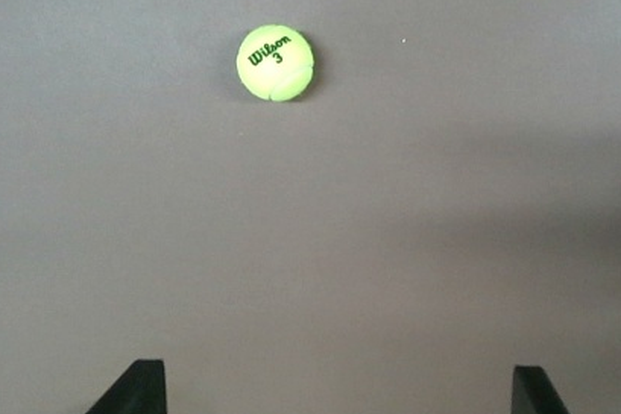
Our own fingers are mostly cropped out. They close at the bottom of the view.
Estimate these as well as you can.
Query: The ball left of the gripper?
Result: Yes.
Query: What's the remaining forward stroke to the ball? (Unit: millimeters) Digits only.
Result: 361
